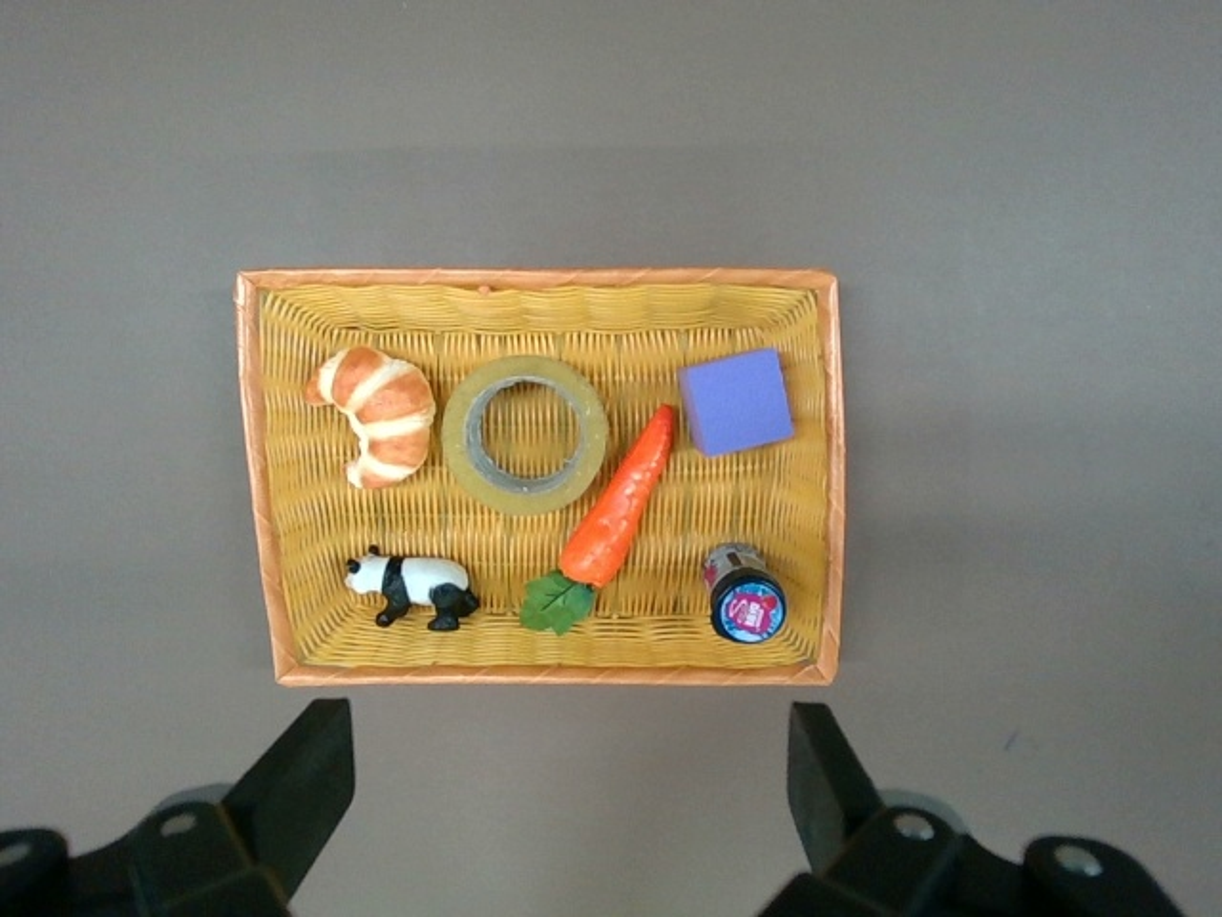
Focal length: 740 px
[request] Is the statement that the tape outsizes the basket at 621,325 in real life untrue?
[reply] Yes.
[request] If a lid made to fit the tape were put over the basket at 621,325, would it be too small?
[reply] Yes.
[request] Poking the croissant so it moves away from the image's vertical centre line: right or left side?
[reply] Right.
